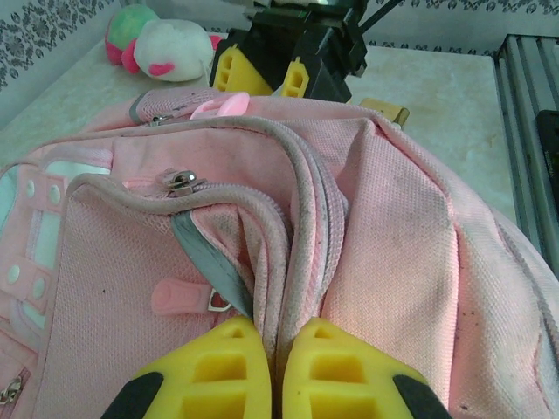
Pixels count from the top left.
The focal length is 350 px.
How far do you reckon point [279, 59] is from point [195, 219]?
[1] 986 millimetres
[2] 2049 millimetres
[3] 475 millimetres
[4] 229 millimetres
4
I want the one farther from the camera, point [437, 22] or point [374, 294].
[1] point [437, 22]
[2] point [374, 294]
1
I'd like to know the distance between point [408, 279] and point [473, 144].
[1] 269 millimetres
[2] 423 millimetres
2
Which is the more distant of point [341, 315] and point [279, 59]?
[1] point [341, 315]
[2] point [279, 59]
2
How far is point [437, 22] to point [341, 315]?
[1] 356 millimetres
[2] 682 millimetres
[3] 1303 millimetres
2
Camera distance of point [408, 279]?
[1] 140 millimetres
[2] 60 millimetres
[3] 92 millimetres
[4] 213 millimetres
3
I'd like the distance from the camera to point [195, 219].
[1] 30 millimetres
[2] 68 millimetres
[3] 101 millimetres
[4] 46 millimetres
3
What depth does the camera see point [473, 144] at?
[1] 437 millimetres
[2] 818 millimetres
1
